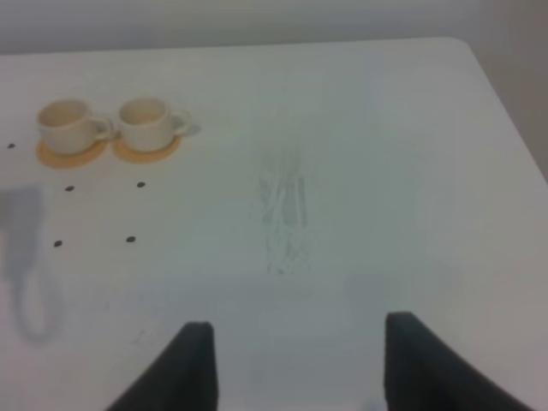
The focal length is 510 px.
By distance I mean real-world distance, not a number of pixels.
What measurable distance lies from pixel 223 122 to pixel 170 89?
85mm

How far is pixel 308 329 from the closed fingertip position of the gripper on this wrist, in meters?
0.22

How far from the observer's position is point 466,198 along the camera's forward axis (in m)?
0.42

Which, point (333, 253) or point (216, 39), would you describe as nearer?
point (333, 253)

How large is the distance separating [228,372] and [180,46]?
18.88 inches

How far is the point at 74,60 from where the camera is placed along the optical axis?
0.60m

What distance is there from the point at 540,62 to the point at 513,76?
0.121 ft

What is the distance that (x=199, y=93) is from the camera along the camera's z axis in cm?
54.2

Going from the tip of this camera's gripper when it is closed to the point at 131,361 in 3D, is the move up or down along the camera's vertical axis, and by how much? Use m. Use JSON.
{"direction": "down", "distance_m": 0.065}

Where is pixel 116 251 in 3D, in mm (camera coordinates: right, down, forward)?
(-118, 32, 392)

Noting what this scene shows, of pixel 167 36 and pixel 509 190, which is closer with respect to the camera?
pixel 509 190

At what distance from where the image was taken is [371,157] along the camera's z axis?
45.8 cm

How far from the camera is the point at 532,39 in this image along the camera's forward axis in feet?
2.20

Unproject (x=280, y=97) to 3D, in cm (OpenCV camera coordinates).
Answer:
(0.9, -11.5, 53.2)

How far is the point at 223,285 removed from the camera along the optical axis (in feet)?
1.19

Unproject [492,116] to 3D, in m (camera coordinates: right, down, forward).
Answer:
(0.211, -0.089, 0.498)

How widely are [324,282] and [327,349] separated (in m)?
0.05

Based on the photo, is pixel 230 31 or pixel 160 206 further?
pixel 230 31

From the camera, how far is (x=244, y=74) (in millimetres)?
566

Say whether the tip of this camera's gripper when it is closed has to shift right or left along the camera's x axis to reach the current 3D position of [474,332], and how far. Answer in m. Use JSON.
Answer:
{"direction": "right", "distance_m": 0.124}

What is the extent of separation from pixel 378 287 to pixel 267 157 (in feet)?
0.55

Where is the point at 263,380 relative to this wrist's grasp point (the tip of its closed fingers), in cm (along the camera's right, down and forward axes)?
(-1.0, 7.2, 19.2)

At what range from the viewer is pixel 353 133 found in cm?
48.4

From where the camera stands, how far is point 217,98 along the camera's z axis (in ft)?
1.75

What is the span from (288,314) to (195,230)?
107mm
